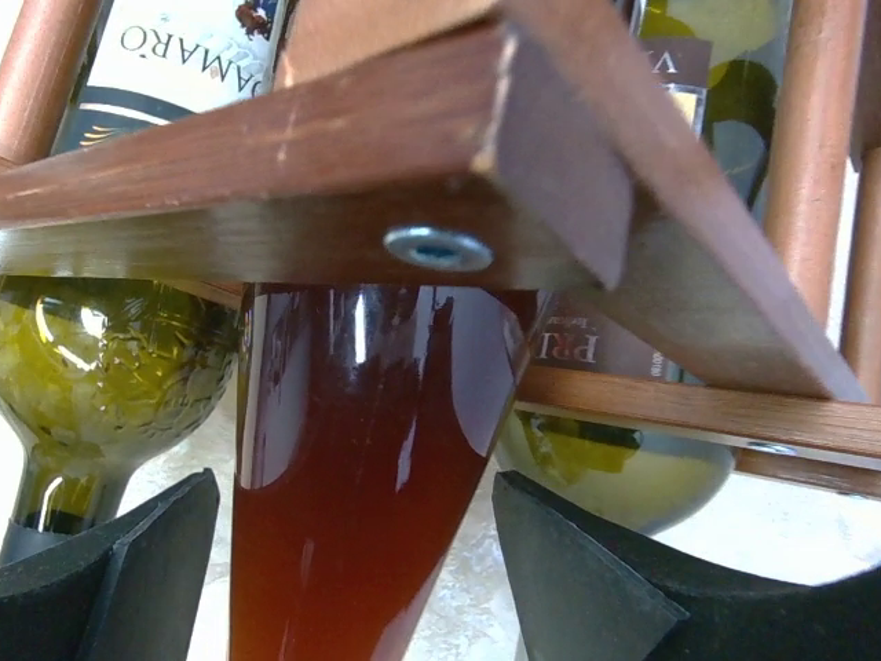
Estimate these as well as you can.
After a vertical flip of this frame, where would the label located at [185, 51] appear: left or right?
left

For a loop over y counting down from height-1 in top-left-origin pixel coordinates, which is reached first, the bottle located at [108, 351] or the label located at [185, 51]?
the bottle

